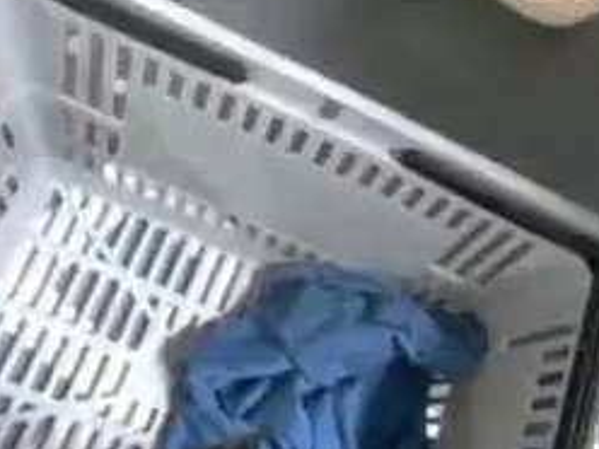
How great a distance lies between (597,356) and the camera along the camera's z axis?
43.9cm

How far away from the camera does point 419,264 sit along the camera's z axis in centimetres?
55.0

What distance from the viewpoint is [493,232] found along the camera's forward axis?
0.484 metres

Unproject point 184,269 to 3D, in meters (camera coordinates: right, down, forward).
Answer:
(-0.085, 0.035, 0.624)

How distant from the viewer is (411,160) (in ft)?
1.514

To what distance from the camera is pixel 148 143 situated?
54.8 centimetres

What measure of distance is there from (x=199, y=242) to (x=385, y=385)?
0.184m

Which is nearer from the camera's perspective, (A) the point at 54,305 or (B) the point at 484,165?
(B) the point at 484,165

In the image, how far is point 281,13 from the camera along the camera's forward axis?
734mm

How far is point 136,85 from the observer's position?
0.495 m

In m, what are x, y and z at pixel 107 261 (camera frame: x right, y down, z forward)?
(-0.140, 0.029, 0.614)

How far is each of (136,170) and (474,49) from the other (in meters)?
0.363

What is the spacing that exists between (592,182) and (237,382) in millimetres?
410

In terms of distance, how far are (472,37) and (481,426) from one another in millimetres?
409

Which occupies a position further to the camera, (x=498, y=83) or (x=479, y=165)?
(x=498, y=83)

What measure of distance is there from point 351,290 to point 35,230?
0.774 feet

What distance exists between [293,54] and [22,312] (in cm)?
31.6

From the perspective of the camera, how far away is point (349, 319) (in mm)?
560

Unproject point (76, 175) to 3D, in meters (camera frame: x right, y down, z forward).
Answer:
(-0.162, -0.036, 0.619)

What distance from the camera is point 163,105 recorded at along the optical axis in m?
0.502
